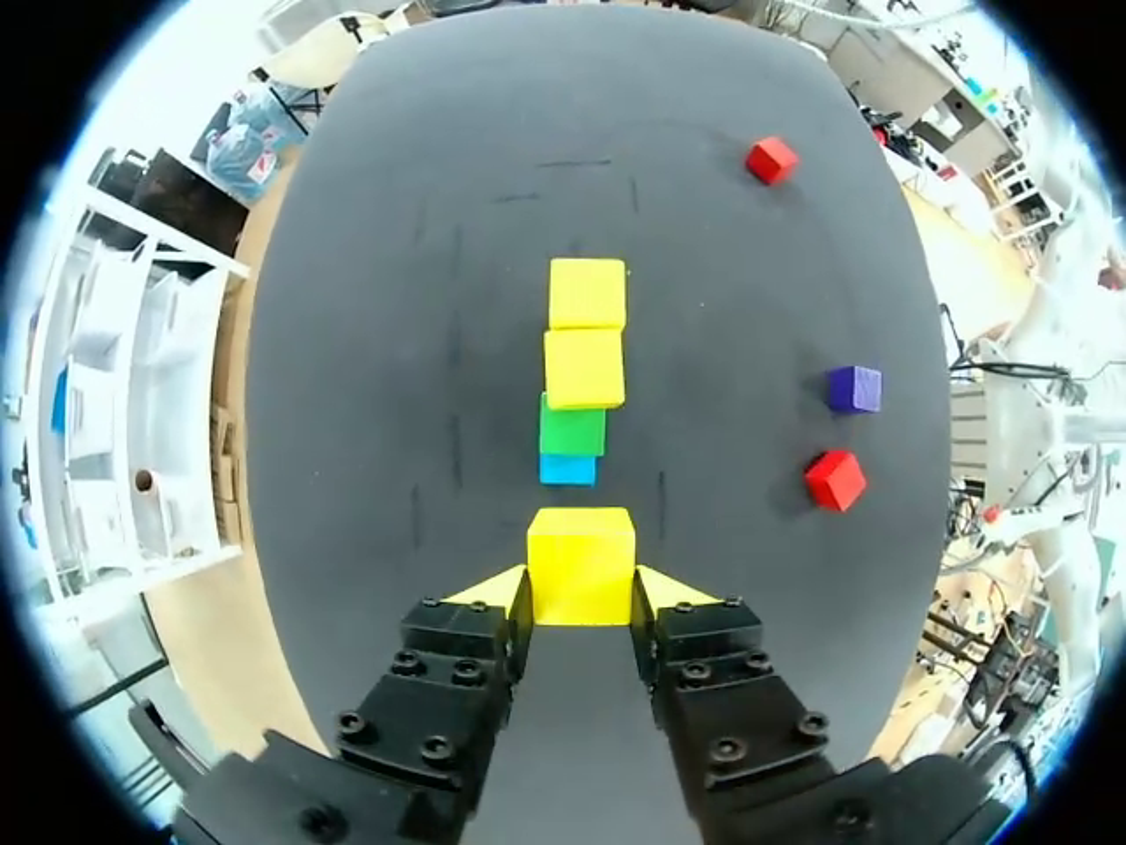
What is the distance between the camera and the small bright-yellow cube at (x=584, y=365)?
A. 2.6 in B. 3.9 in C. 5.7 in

C

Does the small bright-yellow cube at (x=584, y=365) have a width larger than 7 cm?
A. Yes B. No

B

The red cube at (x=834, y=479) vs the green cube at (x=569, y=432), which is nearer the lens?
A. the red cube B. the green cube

B

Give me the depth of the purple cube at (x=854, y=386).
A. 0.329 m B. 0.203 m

B

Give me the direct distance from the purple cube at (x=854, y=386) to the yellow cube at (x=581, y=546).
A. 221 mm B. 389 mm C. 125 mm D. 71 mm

A

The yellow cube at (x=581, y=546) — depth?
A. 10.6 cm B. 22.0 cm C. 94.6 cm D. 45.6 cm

A

